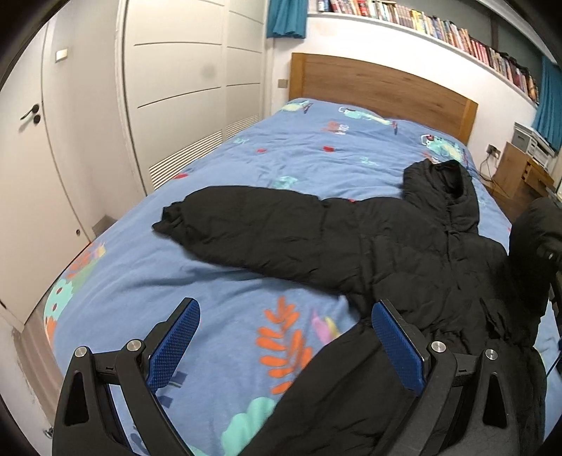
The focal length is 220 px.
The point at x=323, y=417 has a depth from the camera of 16.4 centimetres.
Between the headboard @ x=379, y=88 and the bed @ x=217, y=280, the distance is 174.5 centimetres.
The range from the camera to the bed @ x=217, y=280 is 32.3 centimetres.
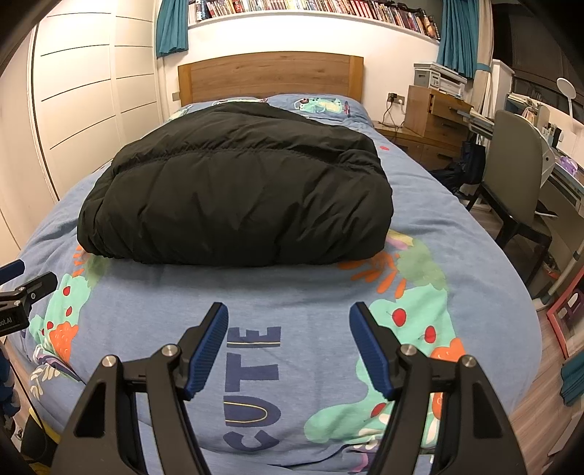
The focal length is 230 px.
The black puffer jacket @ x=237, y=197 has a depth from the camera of 23.9 centimetres.
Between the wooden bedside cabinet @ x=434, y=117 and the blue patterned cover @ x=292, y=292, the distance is 183.9 centimetres.
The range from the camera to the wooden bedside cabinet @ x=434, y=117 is 126.1 centimetres.
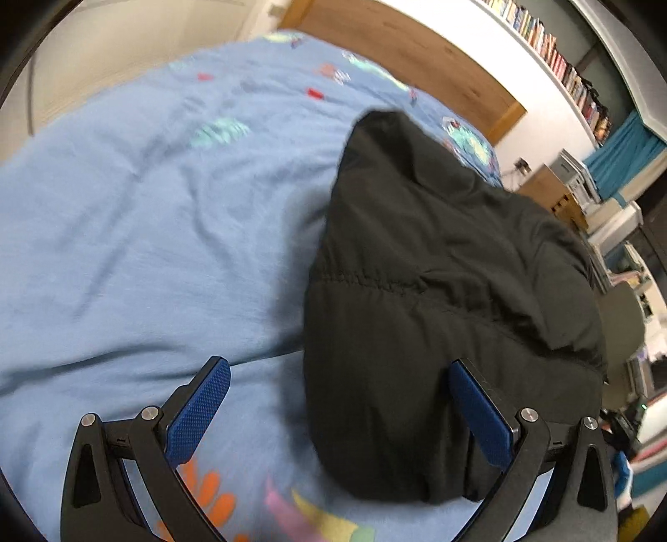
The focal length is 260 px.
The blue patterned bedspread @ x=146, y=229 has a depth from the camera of 16.2 centimetres.
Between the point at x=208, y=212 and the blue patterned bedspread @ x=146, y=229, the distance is 6.7 centimetres.
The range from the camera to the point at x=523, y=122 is 115.4 centimetres.
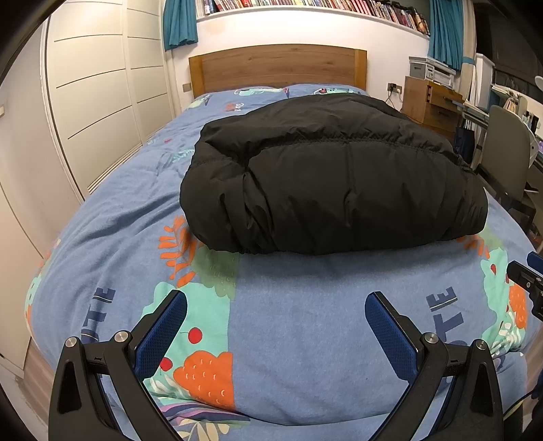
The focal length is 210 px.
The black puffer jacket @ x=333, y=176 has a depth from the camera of 25.5 centimetres.
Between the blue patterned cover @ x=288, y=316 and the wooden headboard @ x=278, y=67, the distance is 187.6 centimetres.
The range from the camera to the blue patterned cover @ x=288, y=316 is 23.7 centimetres.
